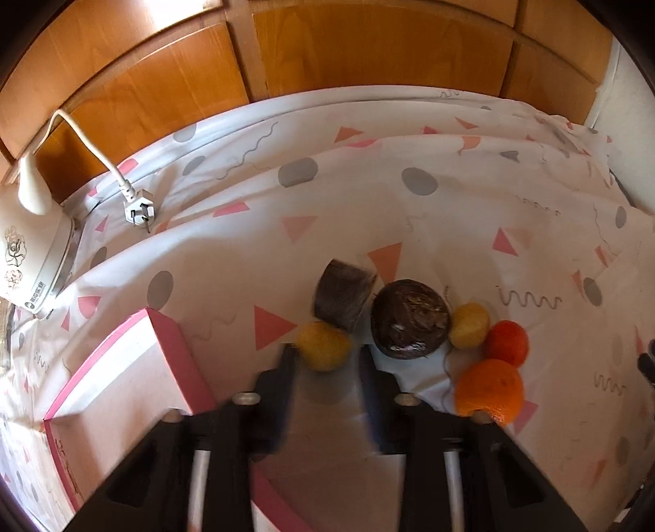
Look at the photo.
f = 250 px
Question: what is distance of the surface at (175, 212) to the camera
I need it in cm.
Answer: 19.1 centimeters

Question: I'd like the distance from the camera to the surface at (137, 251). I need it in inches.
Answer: 6.3 inches

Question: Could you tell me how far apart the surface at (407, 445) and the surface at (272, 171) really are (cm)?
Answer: 18.5 centimeters

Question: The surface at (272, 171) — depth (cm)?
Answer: 17.3 centimeters

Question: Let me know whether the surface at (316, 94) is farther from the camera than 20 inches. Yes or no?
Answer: no

